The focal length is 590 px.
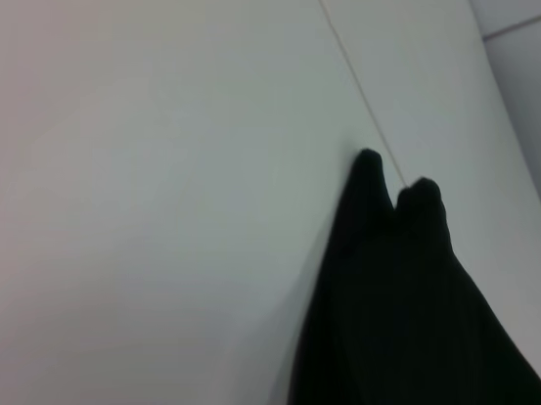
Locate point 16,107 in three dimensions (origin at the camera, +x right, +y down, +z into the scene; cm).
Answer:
(-5.6, -2.1, 13.1)

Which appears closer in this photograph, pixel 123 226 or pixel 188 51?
pixel 123 226

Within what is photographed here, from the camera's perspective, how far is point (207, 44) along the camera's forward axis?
0.21 m

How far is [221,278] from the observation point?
0.592 feet

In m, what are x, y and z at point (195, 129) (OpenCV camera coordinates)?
(-0.024, -0.023, 0.188)

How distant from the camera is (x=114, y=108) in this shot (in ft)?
0.52

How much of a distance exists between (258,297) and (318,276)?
4.8cm

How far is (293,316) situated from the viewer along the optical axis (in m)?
0.21

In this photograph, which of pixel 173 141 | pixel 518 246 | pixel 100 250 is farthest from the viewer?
pixel 518 246

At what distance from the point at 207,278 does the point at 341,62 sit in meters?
0.19

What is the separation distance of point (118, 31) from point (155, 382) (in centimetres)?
9.6

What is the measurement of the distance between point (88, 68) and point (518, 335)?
1.626ft

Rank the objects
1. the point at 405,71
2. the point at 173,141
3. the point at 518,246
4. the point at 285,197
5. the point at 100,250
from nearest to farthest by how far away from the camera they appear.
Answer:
the point at 100,250 < the point at 173,141 < the point at 285,197 < the point at 405,71 < the point at 518,246

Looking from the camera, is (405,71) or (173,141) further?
(405,71)

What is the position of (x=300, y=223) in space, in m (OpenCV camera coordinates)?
(0.012, 0.008, 0.235)

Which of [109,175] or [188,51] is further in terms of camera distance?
[188,51]

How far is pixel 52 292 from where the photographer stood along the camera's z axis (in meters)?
0.13

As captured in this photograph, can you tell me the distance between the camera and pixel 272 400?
7.37 inches

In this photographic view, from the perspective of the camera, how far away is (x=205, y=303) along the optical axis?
171 millimetres

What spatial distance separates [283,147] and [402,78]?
0.21 metres

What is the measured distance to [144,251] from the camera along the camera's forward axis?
15.4 centimetres

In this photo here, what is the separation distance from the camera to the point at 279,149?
0.772 feet

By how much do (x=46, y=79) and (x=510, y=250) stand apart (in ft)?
1.83
